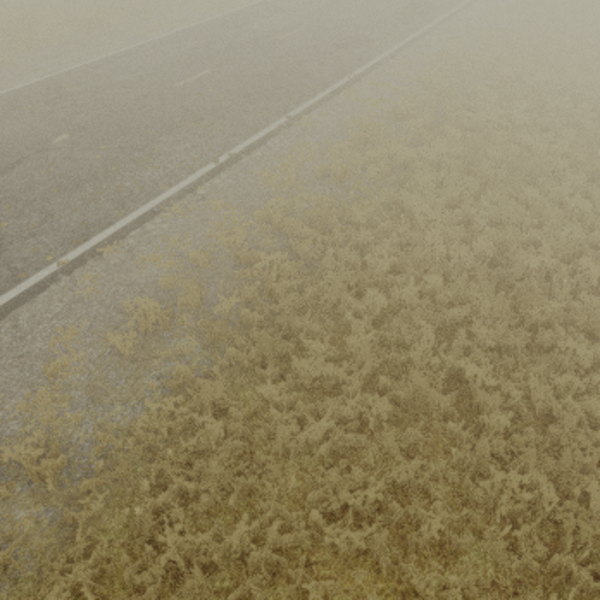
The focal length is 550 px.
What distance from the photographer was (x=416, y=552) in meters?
7.49

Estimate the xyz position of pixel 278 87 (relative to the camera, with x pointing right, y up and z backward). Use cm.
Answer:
(-66, 648, -1622)

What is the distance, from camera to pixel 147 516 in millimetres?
7517

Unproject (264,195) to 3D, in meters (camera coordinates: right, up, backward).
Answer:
(-0.77, 2.43, -12.65)

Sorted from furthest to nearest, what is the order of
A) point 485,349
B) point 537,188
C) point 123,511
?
point 537,188 > point 485,349 > point 123,511

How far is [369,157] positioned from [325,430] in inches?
298

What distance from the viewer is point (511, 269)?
10.4 m

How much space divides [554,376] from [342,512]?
12.5 ft

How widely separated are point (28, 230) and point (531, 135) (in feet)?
40.7

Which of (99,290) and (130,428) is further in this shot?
(99,290)

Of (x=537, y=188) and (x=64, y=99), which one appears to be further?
(x=64, y=99)

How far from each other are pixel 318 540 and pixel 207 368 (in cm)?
319

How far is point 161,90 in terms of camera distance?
1590 cm

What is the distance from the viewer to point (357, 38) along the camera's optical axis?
19.2 metres

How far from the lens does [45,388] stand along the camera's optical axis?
9285mm

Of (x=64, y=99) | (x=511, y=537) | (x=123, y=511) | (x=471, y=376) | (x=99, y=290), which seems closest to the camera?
(x=511, y=537)

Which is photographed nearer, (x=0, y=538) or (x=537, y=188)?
(x=0, y=538)

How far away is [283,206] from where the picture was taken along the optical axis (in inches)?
485

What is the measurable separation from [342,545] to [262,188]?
8.06 meters

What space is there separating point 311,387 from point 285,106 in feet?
30.7

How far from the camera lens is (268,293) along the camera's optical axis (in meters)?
10.4

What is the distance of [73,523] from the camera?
26.3 feet

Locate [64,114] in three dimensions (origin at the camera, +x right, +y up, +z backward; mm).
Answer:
(-6059, 4923, -14895)
